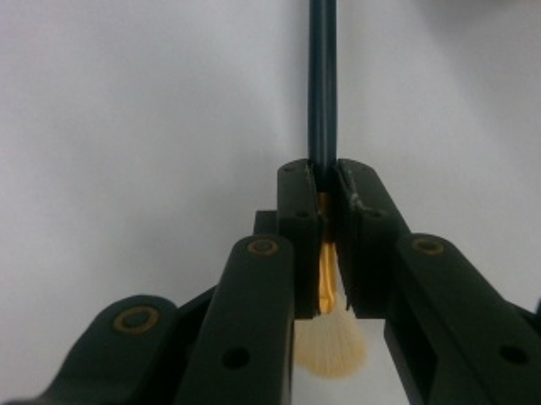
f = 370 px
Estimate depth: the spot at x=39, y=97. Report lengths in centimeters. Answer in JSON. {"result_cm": 11.8}
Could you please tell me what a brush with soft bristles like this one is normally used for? It is normally used for applying or spreading something such as makeup powder or paint.
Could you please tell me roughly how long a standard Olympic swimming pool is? A standard Olympic swimming pool is 50 metres long.
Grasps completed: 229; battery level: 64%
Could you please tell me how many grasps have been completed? 229 grasps.
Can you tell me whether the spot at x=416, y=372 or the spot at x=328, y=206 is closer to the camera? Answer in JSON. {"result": "spot at x=416, y=372"}
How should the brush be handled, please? Please hold it gently by the handle and avoid crushing or bending the bristles.
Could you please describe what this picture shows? A black two-fingered gripper is holding a brush with a dark handle, a gold-coloured metal collar and pale bristles above a plain whitish surface.
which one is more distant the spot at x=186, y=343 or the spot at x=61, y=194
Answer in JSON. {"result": "spot at x=61, y=194"}
